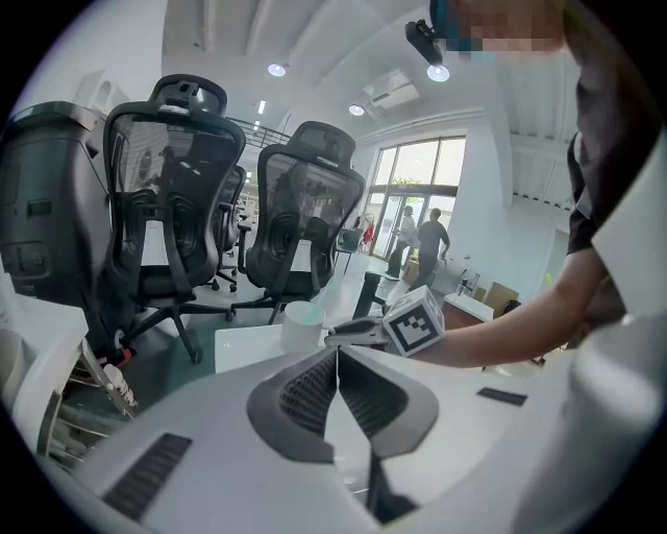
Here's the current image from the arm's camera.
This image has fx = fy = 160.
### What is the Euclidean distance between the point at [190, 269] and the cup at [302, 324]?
0.58 m.

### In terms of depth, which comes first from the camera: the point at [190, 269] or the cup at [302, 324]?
The cup at [302, 324].

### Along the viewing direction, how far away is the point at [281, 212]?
0.68 m.

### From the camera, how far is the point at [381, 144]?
4.90 m.

